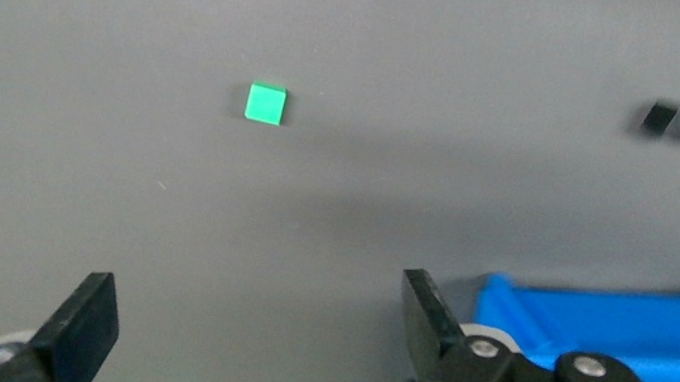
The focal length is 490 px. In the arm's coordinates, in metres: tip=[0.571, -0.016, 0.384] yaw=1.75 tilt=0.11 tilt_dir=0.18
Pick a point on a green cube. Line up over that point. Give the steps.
Green cube: pixel (265, 105)
Spot straight below the gripper: (282, 109)
Error right in the image ≈ -0.018 m
Error up in the image ≈ 0.006 m
Image right, in the arm's axes = (cos(yaw), sin(yaw)) = (cos(1.75), sin(1.75)) = (-0.178, 0.984)
Image up, in the arm's axes = (-sin(yaw), cos(yaw)) = (-0.984, -0.178)
Move = error right × image right + error up × image up = -0.018 × (-0.178, 0.984) + 0.006 × (-0.984, -0.178) = (-0.003, -0.019) m
Goal = tip + move = (0.571, -0.016) + (-0.003, -0.019) = (0.568, -0.035) m
Length of the move = √((-0.003)² + (-0.019)²) = 0.019 m
Lined up to begin with (within 0.02 m)? 0.019 < 0.02, so yes
